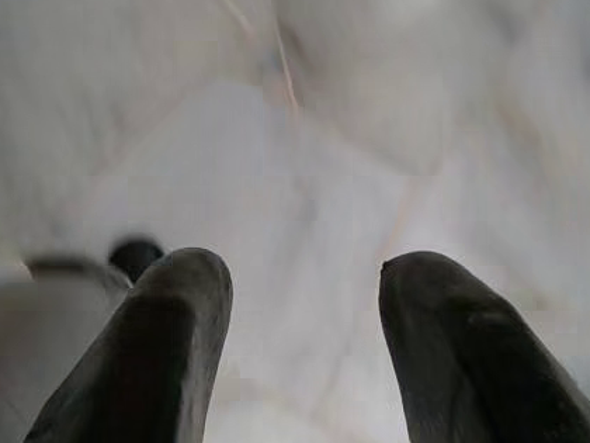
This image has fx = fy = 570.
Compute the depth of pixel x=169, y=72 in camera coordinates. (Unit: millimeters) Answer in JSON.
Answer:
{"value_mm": 602}
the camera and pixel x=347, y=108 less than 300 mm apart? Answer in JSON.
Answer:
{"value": false}
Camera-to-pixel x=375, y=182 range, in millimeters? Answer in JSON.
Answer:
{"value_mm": 657}
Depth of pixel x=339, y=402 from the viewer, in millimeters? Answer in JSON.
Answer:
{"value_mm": 663}
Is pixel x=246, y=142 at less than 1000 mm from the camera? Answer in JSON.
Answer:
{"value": true}
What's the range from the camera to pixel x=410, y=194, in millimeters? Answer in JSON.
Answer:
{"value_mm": 667}
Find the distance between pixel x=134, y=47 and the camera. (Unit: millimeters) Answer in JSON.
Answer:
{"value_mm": 594}
